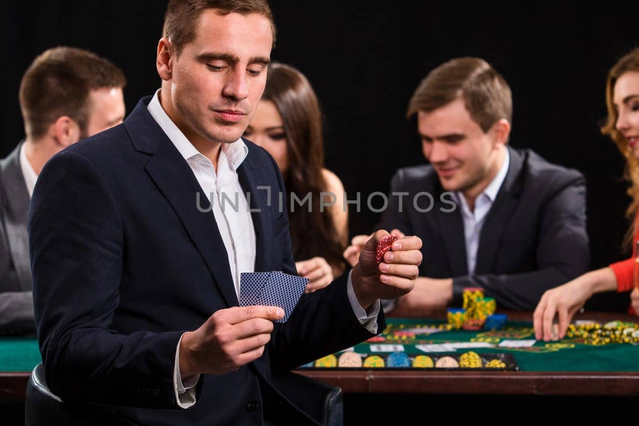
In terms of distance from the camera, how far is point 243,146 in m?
2.20

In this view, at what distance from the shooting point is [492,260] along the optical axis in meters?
3.90

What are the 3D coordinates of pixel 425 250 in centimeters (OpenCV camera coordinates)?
(47, 17, 407)

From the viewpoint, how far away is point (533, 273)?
3.63 meters

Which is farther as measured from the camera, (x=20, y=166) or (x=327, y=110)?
(x=327, y=110)

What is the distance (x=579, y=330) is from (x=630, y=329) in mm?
168

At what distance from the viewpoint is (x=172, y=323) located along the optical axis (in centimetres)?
194

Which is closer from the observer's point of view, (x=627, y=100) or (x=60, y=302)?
(x=60, y=302)

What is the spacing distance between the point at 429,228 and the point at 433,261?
0.14m

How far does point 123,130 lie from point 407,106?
11.6 ft

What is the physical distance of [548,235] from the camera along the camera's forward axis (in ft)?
12.5

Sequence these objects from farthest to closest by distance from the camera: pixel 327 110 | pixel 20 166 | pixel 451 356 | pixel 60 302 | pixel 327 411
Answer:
pixel 327 110 > pixel 20 166 > pixel 451 356 > pixel 327 411 > pixel 60 302

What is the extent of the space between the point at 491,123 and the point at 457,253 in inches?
22.7

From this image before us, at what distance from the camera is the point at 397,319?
341 centimetres

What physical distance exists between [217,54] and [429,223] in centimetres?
224

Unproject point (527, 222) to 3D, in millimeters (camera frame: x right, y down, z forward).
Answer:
(871, 38, 3872)

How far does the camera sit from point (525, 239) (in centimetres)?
388

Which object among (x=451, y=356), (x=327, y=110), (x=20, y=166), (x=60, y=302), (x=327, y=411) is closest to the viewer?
(x=60, y=302)

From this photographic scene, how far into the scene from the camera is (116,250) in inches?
74.1

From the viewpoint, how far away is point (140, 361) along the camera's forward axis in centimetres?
173

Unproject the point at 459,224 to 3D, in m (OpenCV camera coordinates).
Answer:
(0.60, 0.05, 3.99)

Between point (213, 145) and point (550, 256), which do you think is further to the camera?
point (550, 256)

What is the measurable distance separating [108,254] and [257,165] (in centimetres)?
58
